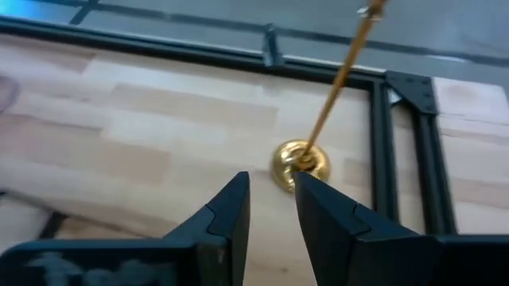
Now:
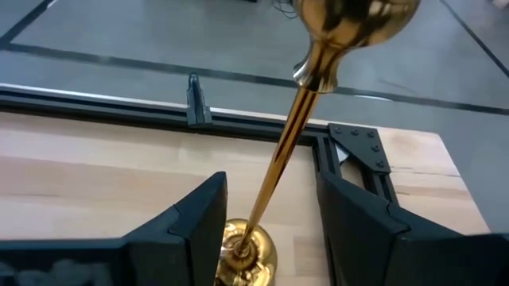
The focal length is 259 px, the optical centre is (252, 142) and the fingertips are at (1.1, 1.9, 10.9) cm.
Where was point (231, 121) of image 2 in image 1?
[302, 65]
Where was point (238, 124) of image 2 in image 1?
[308, 68]
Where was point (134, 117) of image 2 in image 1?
[222, 60]
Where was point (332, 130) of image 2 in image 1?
[388, 77]
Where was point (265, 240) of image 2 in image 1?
[321, 155]
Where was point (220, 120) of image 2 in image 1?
[292, 64]
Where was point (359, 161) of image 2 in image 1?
[410, 104]
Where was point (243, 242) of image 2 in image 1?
[305, 152]
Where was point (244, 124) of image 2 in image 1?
[313, 69]
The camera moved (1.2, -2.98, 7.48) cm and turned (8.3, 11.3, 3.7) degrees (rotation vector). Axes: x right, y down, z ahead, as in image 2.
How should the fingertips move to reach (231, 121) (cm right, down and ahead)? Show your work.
Same point in image 1: (302, 65)
Lens distortion: small
Corrected for the turn = (302, 65) rotated by (-8.3, -11.3, -3.7) degrees = (246, 104)
Parallax in y = 104 - 121 = -17 px
Pixels from centre = 104 - 142 = -38 px
Depth = (focal length · move down - pixels from centre · move ahead) / parallax = (259 · (-2.98) - (-38) · 7.48) / (-17) = (-771.82 - (-284.24)) / (-17) = -487.58 / (-17) = 28.7 cm
Right of the camera = (x - centre x) · depth / focal length = (231 - 252) · 28.7 / 259 = -2.3 cm
Down from the camera = (y - centre y) · depth / focal length = (121 - 142) · 28.7 / 259 = -2.3 cm
Offset = (right, down, depth) - fingertips = (-2.3, -2.3, 28.7) - (1.1, 1.9, 10.9) = (-3.4, -4.2, 17.8) cm
Is that point where the fingertips would close? no
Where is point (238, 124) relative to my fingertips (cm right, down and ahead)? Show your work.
Same point in image 1: (308, 68)
Lens distortion: small
Corrected for the turn = (308, 68) rotated by (-8.3, -11.3, -3.7) degrees = (252, 107)
Parallax in y = 107 - 124 = -17 px
Pixels from centre = 107 - 142 = -35 px
Depth = (focal length · move down - pixels from centre · move ahead) / parallax = (259 · (-2.98) - (-35) · 7.48) / (-17) = (-771.82 - (-261.8)) / (-17) = -510.02 / (-17) = 30.0 cm
Right of the camera = (x - centre x) · depth / focal length = (238 - 252) · 30.0 / 259 = -1.6 cm
Down from the camera = (y - centre y) · depth / focal length = (124 - 142) · 30.0 / 259 = -2.1 cm
Offset = (right, down, depth) - fingertips = (-1.6, -2.1, 30.0) - (1.1, 1.9, 10.9) = (-2.7, -4.0, 19.1) cm
Is that point where the fingertips would close? no
